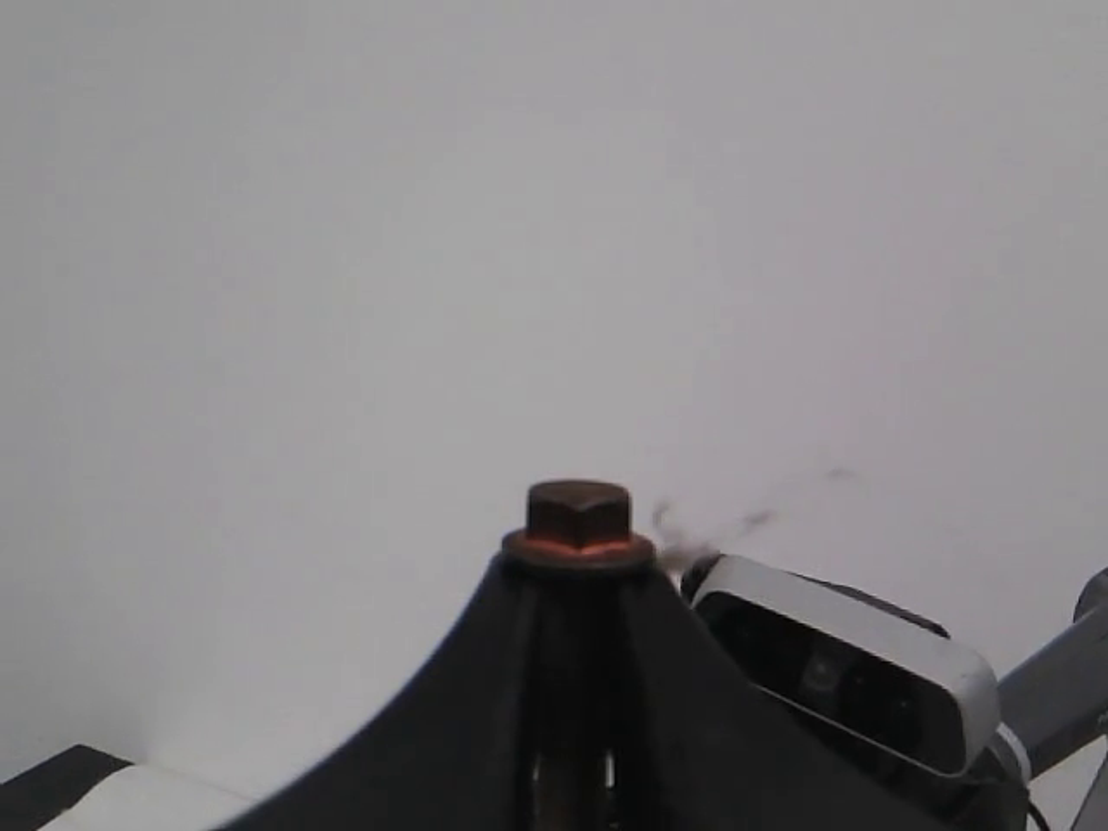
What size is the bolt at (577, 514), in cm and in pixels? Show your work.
True size ≈ 1.3 cm
Opposite edges: (527, 514), (631, 514)
Size in the image = 631 - 527 = 104 px
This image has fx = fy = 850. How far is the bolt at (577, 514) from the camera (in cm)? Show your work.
Distance = focal length * true size / size in the image = 850 * 1.3 / 104 = 10.6 cm
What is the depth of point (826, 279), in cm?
55.9
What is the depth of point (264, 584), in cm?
70.2
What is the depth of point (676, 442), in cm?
60.3
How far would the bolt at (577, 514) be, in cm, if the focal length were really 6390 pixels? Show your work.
Distance = focal length * true size / size in the image = 6390 * 1.3 / 104 = 79.9 cm
